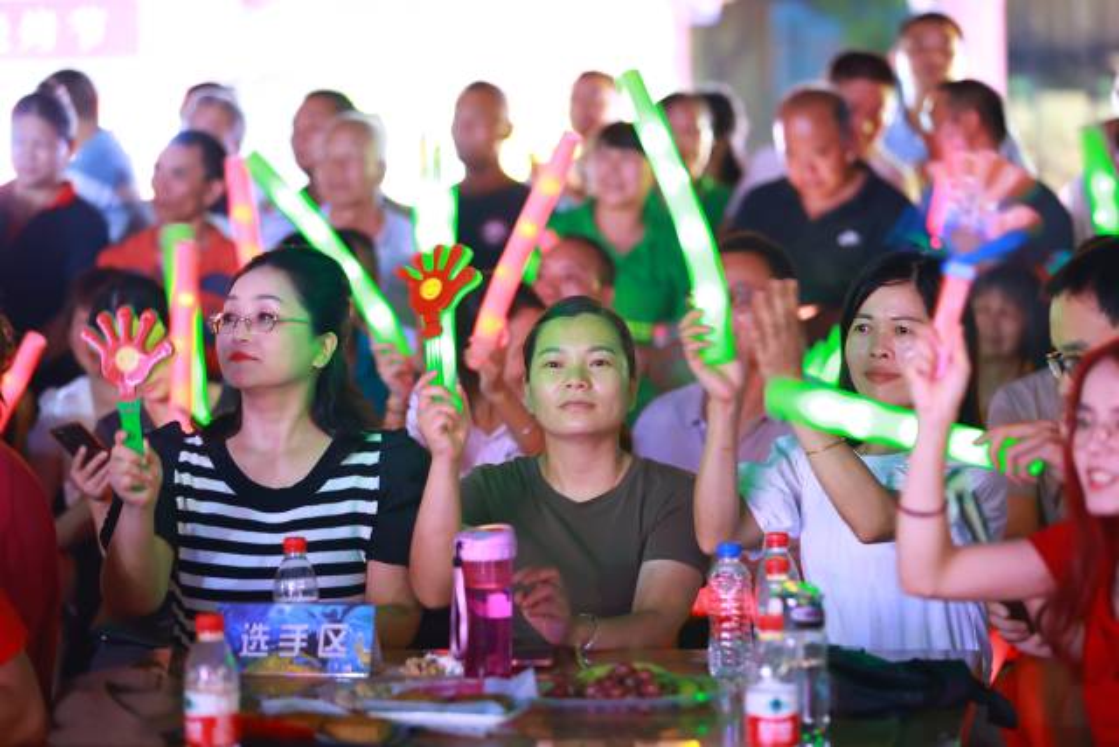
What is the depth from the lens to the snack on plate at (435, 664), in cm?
468.5
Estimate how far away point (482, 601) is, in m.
4.635
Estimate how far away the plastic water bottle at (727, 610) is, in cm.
502.9
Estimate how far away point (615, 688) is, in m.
4.399
